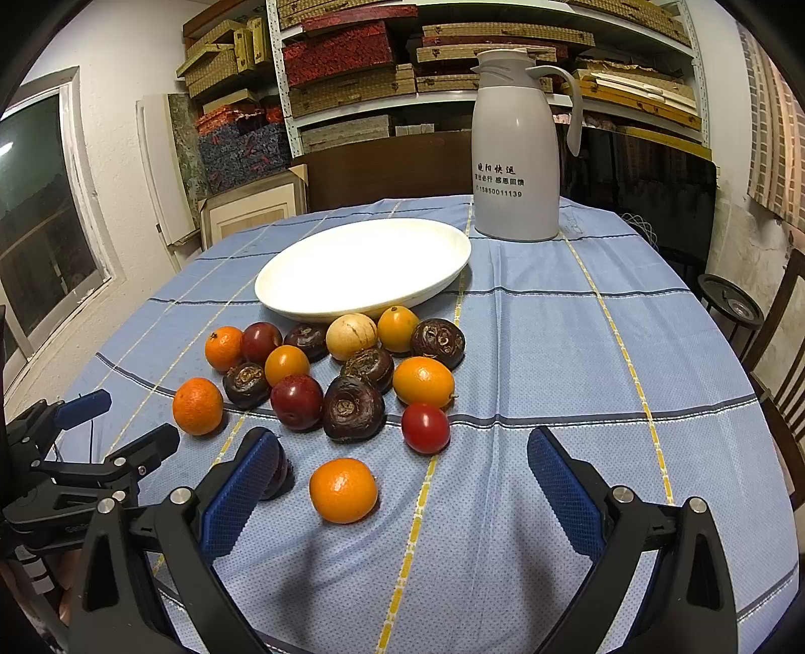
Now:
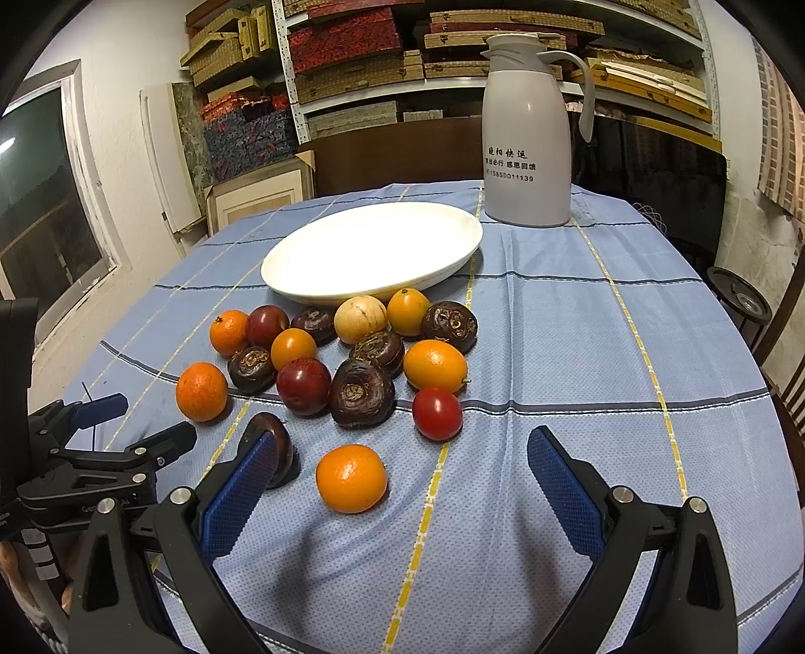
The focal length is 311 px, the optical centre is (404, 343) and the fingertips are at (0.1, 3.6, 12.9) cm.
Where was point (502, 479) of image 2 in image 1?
[489, 490]
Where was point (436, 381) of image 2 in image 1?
[424, 396]
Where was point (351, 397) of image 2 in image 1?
[343, 412]
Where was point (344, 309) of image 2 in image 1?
[336, 327]
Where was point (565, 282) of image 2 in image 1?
[553, 297]
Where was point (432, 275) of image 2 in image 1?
[421, 292]
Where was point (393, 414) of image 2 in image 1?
[383, 428]
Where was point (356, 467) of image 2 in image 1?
[347, 479]
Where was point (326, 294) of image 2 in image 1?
[318, 311]
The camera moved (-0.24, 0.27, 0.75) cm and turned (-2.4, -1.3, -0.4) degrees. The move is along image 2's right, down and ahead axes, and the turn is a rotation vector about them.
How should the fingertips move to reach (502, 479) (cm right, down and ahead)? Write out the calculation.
In image 1: (489, 490)
Lens distortion: too large to triangulate
Depth by eye: about 15.0 cm
Right of the camera: about 5.3 cm
Down from the camera: about 7.3 cm
Offset = (right, down, depth) - fingertips = (5.3, 7.3, 15.0) - (0.1, 3.6, 12.9) = (5.2, 3.7, 2.1) cm
Between the fingers? no
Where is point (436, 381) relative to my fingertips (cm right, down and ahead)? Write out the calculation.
In image 1: (424, 396)
Lens distortion: small
Without the rotation = (424, 396) rotated by (2.4, 1.3, 0.4) degrees = (431, 383)
Disparity in x = 431 - 436 = -5 px, too small to triangulate
Depth by eye: about 18.4 cm
Right of the camera = (x - centre x) * depth / focal length = (436 - 404) * 18.4 / 311 = 1.9 cm
Down from the camera = (y - centre y) * depth / focal length = (381 - 343) * 18.4 / 311 = 2.2 cm
Offset = (right, down, depth) - fingertips = (1.9, 2.2, 18.4) - (0.1, 3.6, 12.9) = (1.8, -1.4, 5.5) cm
Between the fingers? no
